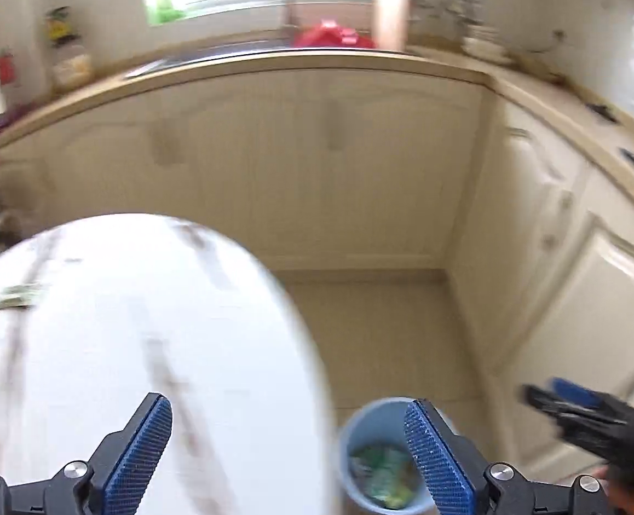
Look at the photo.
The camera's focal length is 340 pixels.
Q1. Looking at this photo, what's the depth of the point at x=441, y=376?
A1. The distance from the camera to the point at x=441, y=376 is 37.3 inches.

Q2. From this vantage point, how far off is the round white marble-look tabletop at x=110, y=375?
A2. The round white marble-look tabletop at x=110, y=375 is at a depth of 9.1 inches.

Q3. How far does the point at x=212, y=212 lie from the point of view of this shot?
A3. The camera is separated from the point at x=212, y=212 by 38.7 inches.

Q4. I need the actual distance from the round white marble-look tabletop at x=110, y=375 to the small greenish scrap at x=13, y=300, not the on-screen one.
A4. Straight-line distance, the round white marble-look tabletop at x=110, y=375 to the small greenish scrap at x=13, y=300: 8.4 inches.

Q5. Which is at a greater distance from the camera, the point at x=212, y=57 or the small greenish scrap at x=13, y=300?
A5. Of the two, the point at x=212, y=57 and the small greenish scrap at x=13, y=300, the farther is the point at x=212, y=57.

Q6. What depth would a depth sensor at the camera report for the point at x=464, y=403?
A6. Along the camera's viewing axis, the point at x=464, y=403 is 34.5 inches out.

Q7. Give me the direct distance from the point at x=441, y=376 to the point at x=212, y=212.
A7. The straight-line distance between the point at x=441, y=376 and the point at x=212, y=212 is 33.1 inches.

